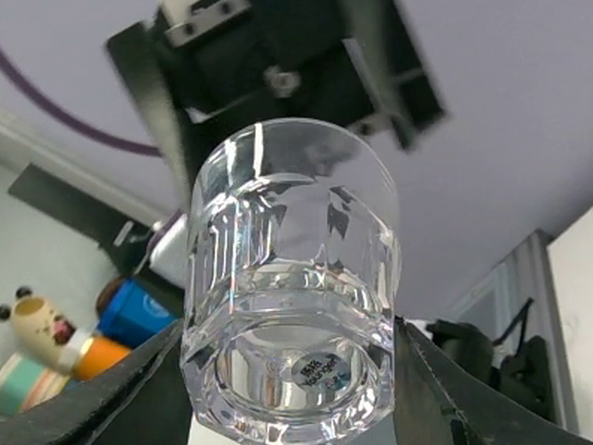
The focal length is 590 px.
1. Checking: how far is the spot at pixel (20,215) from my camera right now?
3.273 m
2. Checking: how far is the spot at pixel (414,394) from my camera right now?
0.112 m
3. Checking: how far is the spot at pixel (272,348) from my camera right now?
0.123 m
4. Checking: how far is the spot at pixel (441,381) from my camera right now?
0.098 m
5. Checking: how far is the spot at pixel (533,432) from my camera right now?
0.076 m
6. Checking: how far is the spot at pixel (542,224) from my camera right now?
0.818 m
